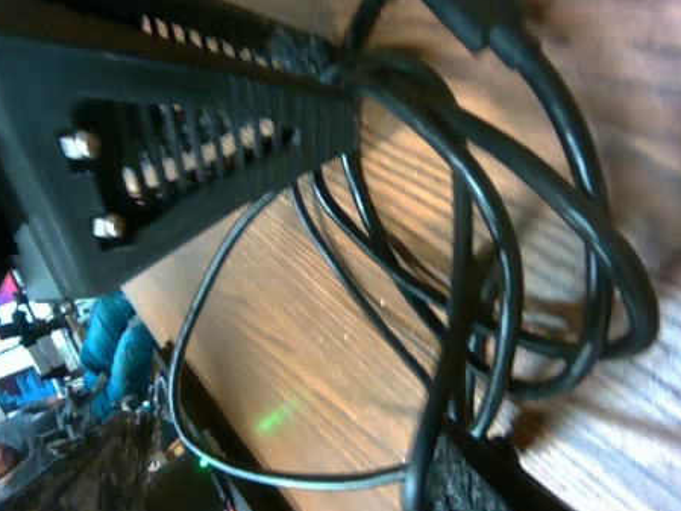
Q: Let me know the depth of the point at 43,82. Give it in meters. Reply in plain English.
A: 0.085 meters from the camera.
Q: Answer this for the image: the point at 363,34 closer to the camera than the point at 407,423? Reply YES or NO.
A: YES
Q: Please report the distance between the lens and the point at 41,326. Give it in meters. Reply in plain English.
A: It's about 2.376 meters away.
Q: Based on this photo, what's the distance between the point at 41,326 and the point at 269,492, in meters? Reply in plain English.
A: It comes to 2.466 meters.
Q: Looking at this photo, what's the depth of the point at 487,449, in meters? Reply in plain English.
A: Estimated at 0.078 meters.
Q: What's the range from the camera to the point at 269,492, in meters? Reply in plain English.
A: Looks like 0.406 meters.
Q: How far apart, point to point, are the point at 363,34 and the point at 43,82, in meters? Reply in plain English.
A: I'd say 0.086 meters.
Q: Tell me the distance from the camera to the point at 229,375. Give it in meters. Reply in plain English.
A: The camera is 0.390 meters from the point at 229,375.
